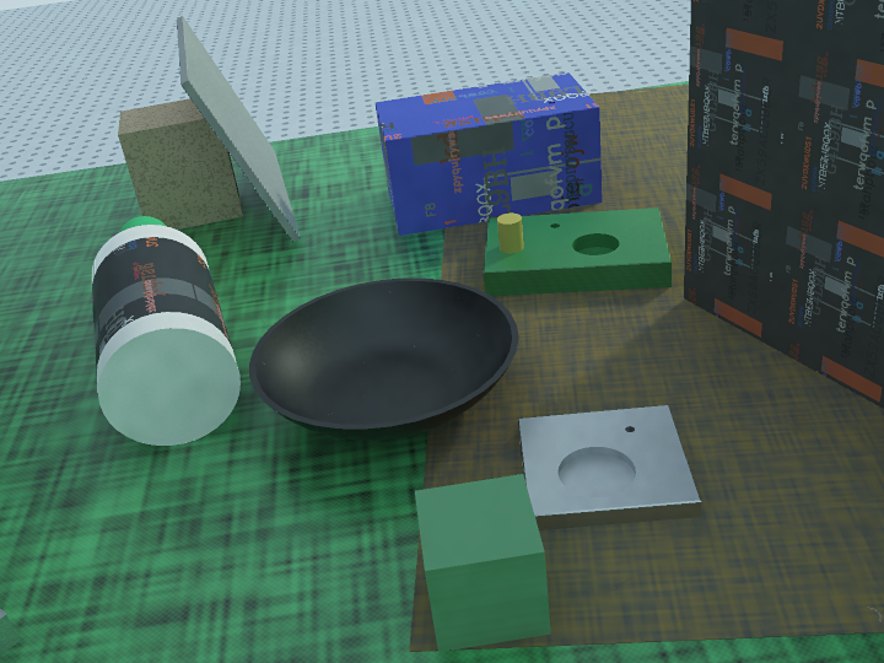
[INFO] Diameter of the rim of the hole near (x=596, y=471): 0.031 m
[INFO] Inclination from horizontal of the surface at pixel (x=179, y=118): 2 degrees
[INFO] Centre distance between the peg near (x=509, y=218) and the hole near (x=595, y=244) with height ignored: 0.046 m
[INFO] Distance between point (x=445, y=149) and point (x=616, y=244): 0.120 m
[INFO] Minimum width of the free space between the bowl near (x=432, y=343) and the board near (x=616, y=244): 0.036 m
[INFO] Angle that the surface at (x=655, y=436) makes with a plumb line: 90 degrees
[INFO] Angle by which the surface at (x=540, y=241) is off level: 0 degrees
